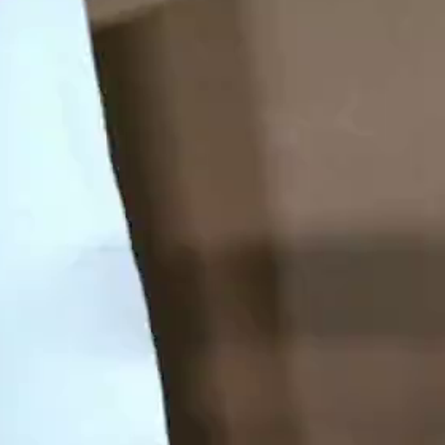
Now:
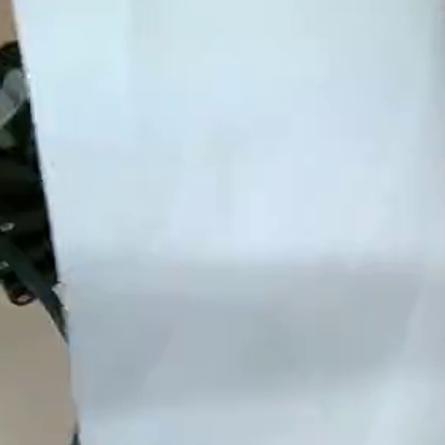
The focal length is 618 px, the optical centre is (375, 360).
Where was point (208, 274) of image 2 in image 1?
out of view
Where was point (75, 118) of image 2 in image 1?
out of view
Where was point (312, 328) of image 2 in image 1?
out of view
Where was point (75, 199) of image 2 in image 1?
out of view
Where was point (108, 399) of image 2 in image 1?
out of view
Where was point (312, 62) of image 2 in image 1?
out of view
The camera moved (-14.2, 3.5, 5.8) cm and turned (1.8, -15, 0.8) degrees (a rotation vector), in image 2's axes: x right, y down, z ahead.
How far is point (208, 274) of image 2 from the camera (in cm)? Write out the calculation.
In image 1: out of view, so can't triangulate
Depth: about 14.1 cm
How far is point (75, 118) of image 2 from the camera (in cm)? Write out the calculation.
In image 1: out of view, so can't triangulate
Depth: about 12.2 cm
